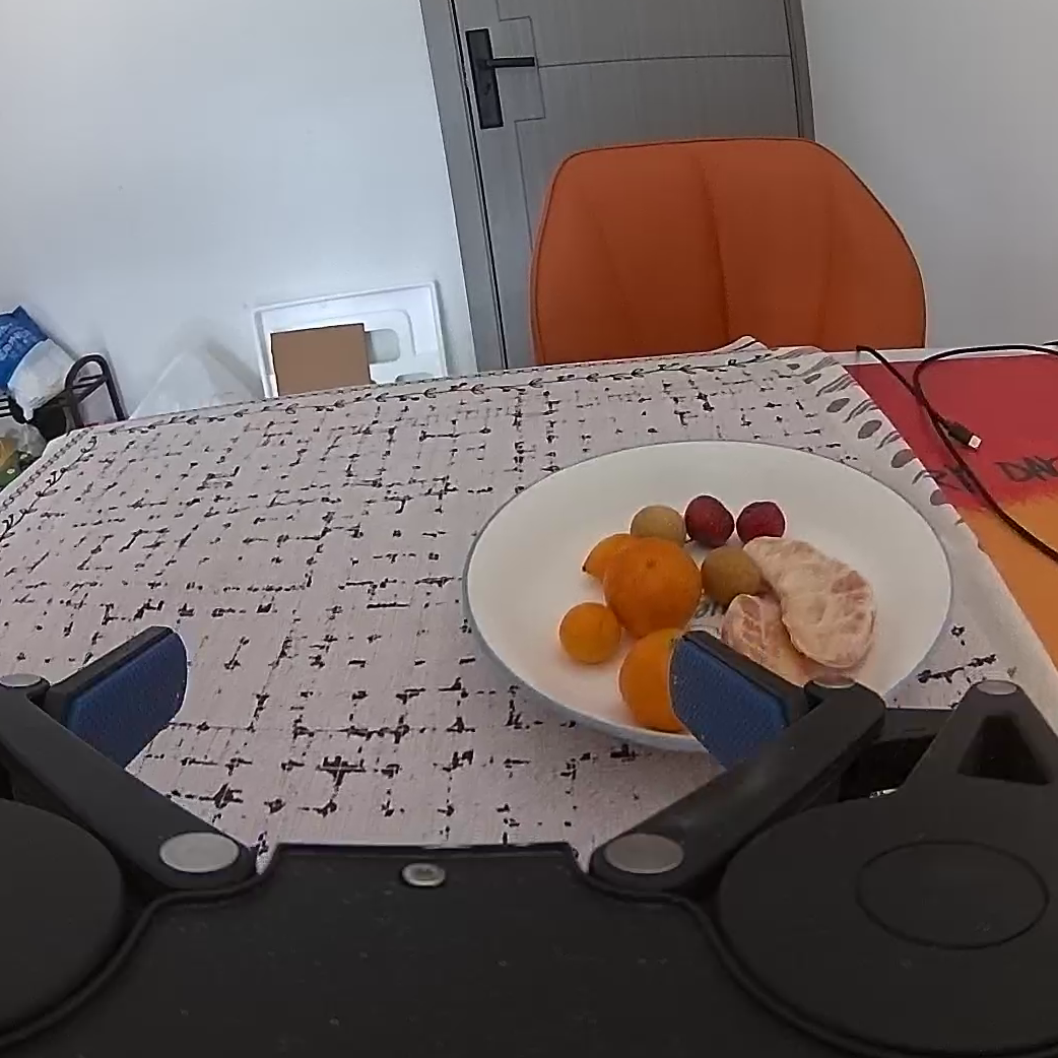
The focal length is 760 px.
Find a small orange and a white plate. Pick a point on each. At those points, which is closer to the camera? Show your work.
Small orange: pixel (591, 633), depth ≈ 28.7 cm
White plate: pixel (523, 578), depth ≈ 33.1 cm
Comparison: 28.7 < 33.1
Closer: small orange
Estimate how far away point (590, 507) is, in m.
0.367
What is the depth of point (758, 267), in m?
0.813
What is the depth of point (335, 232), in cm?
177.8
